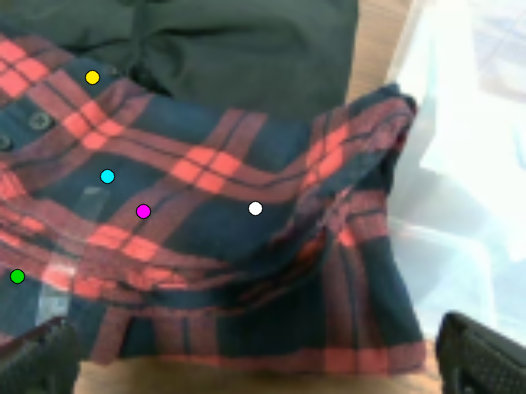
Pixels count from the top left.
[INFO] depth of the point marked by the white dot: 197 mm
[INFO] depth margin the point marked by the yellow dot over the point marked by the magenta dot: 51 mm
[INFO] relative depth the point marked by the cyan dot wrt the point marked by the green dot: 44 mm
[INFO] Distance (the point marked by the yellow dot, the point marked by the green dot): 136 mm
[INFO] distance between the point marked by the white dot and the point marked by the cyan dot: 83 mm
